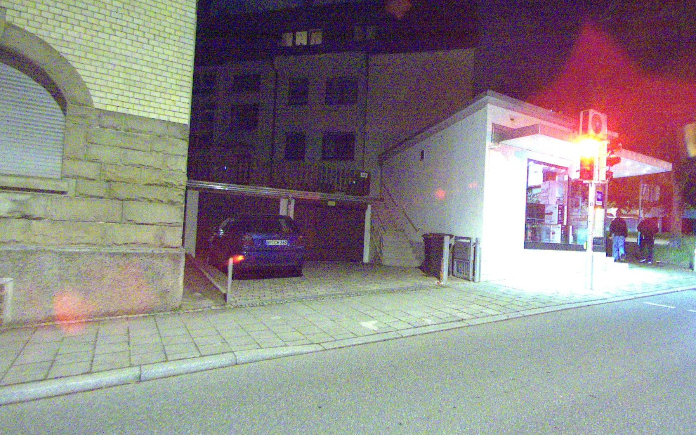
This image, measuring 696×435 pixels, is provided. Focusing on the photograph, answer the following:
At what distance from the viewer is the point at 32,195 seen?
485 centimetres

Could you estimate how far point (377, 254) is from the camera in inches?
487

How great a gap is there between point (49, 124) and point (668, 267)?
15472 millimetres

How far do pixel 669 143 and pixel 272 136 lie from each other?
18.1m

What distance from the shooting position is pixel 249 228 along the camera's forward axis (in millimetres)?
8064

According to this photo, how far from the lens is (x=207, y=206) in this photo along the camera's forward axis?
12120 mm

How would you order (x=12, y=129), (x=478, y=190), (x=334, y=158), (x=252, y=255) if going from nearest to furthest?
1. (x=12, y=129)
2. (x=252, y=255)
3. (x=478, y=190)
4. (x=334, y=158)

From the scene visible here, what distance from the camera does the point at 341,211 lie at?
1352 cm

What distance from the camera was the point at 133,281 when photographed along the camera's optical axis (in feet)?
17.5

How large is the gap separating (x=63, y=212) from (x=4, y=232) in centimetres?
62

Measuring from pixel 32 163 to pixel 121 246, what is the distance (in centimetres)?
146

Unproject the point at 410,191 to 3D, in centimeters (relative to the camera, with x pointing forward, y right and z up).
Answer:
(1318, 216, 85)

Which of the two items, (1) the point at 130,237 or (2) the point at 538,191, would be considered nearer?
(1) the point at 130,237

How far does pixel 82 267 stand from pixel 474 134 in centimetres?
821

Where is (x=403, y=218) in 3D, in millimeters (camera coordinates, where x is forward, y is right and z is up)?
(13603, 2009, -46)

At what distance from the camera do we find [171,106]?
5.65m

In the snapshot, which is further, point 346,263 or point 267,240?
point 346,263

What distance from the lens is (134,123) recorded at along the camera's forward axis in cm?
539

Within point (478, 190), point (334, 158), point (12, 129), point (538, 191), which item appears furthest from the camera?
point (334, 158)

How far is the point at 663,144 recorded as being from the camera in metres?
17.4

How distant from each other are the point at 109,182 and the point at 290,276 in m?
4.24

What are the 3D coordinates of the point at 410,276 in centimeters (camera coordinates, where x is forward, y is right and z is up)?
(904, 148, -133)

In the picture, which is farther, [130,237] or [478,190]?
[478,190]
